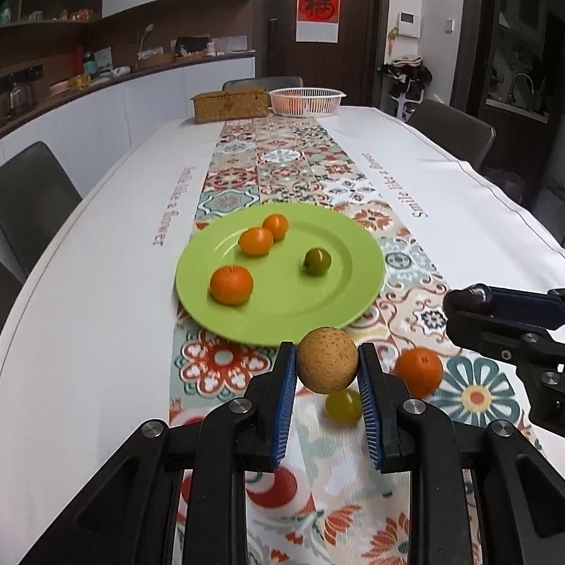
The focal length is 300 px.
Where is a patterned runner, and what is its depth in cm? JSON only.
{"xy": [328, 514], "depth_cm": 14.8}
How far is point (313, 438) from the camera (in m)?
0.19
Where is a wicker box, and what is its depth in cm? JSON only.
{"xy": [238, 102], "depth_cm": 82.2}
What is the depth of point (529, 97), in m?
2.02
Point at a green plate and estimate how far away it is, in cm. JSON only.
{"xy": [288, 304], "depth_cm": 27.8}
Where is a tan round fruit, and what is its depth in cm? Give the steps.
Position in the image: (325, 364)
Edges: (326, 327), (326, 394)
Apparent size = 394 - 327 = 67 px
Real size ≈ 2.6 cm
Depth = focal length × real size / apparent size = 300 × 2.6 / 67 = 11.6 cm
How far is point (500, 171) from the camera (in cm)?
200.5
